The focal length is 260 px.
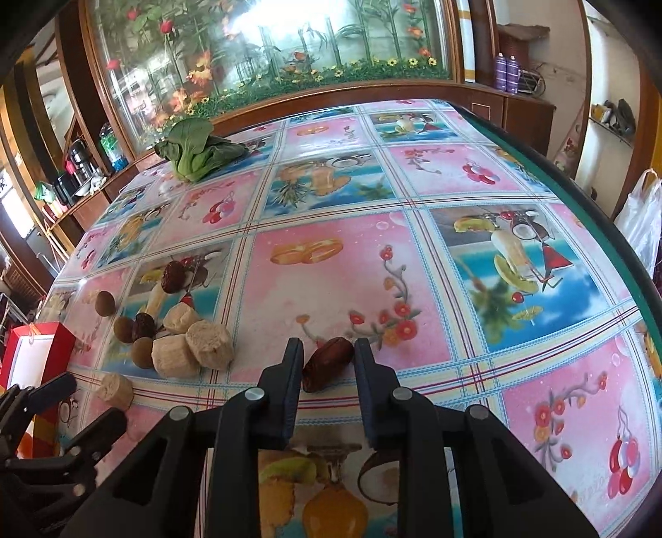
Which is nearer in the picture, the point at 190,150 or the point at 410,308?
the point at 410,308

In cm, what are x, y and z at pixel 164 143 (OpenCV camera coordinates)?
(-25.8, -21.5, 30.0)

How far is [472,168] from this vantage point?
23.0 cm

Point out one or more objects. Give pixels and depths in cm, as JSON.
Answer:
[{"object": "patterned tablecloth", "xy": [331, 265], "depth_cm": 17.0}, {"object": "dark red date", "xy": [326, 363], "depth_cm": 11.2}]

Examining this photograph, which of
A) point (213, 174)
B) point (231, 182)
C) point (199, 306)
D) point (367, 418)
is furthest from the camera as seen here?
point (213, 174)

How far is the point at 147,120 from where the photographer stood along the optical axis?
0.900 meters

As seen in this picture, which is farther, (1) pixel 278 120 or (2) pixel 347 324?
(1) pixel 278 120

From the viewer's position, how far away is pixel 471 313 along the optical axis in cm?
12.8

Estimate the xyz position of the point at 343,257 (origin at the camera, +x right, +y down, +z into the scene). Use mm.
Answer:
(10, -15, 173)

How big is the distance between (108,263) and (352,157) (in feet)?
1.148

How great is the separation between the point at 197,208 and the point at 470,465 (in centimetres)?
32.8

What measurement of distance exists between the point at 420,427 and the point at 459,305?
0.300 feet

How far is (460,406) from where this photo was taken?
3.85 inches

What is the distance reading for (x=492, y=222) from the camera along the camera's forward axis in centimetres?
17.1

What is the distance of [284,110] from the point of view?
3.082 ft

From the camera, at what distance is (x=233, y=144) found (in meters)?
0.329

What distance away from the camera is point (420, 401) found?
0.072 m

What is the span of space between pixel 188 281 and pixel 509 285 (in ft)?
0.778
